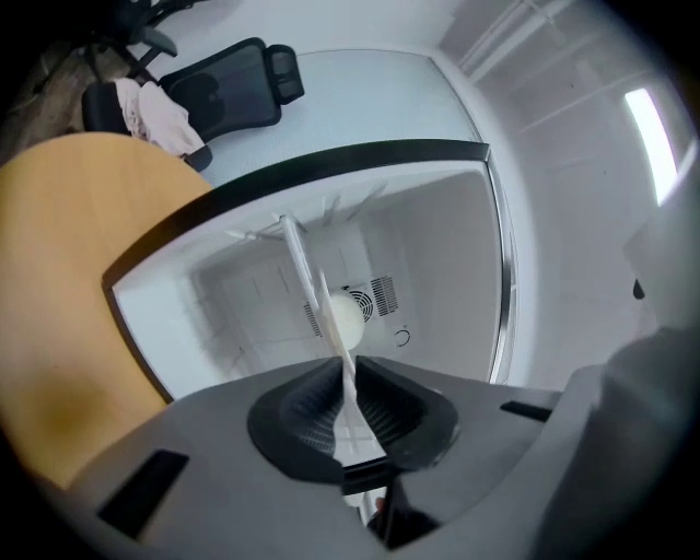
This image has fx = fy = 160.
- the point at column 264, row 294 depth estimate (cm): 30
- the point at column 214, row 198 compared to the point at column 417, row 314, nearer: point at column 214, row 198
- the point at column 438, row 142 distance to camera (cm): 10
- closest between the point at column 339, row 203 and the point at column 254, row 300: point at column 339, row 203
- the point at column 305, row 129 depth from viewpoint (cm): 31
